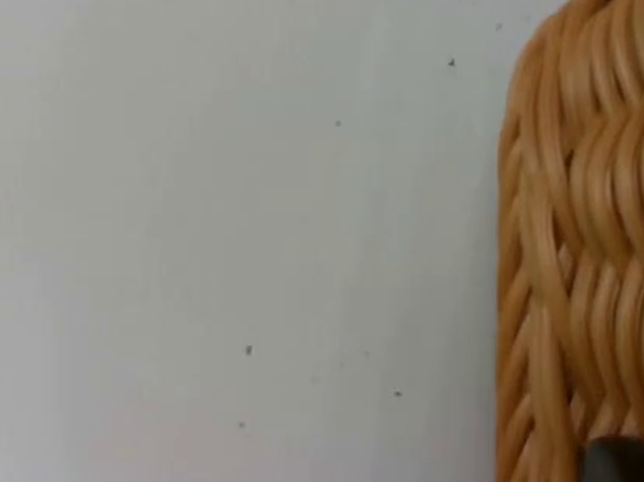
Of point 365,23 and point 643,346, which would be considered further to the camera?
point 365,23

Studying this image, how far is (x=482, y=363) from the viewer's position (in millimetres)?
191

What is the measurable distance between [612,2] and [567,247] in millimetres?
38

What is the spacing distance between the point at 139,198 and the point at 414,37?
2.42 inches

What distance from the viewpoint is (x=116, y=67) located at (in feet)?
0.53

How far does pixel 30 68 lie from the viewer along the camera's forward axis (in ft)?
0.51

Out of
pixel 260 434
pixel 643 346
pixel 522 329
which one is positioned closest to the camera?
pixel 643 346

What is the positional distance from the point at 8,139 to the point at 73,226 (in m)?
0.02

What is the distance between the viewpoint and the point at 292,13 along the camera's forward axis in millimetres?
174

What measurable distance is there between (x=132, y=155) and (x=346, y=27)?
48 mm

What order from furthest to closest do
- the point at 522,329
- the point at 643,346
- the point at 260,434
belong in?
the point at 260,434
the point at 522,329
the point at 643,346

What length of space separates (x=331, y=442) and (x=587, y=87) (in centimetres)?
8.3

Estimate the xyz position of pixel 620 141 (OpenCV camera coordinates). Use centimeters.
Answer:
(4.1, -1.4, 13.1)

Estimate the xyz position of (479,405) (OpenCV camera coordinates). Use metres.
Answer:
(0.032, 0.033, 0.192)

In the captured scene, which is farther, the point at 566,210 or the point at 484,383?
the point at 484,383

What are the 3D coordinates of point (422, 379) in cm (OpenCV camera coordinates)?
(2.0, 2.7, 18.6)

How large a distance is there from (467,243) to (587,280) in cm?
5.7

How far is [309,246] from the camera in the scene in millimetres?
178

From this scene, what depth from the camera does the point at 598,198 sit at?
0.13m

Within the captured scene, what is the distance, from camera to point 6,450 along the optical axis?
0.16 metres

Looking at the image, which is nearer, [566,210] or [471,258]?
[566,210]

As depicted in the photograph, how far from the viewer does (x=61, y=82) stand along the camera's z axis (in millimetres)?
158

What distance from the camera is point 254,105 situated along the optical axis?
173 millimetres
